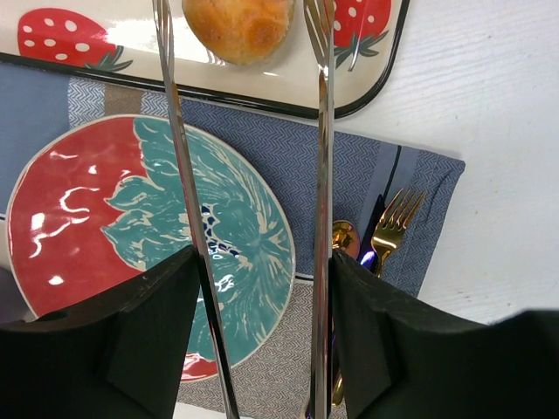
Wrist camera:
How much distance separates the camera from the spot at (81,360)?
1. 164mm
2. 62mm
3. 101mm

2

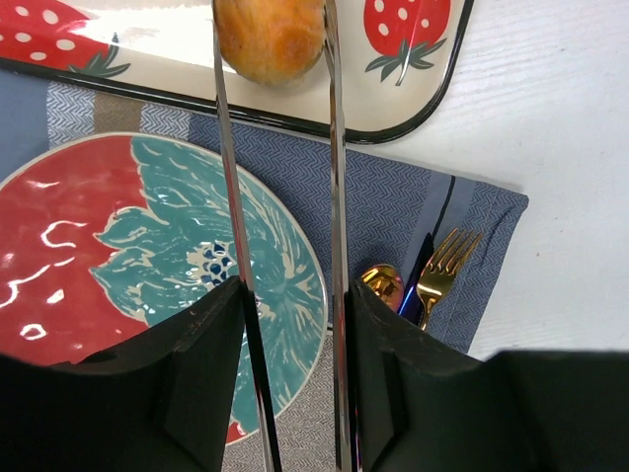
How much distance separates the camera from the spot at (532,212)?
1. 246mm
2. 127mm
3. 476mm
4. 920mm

1

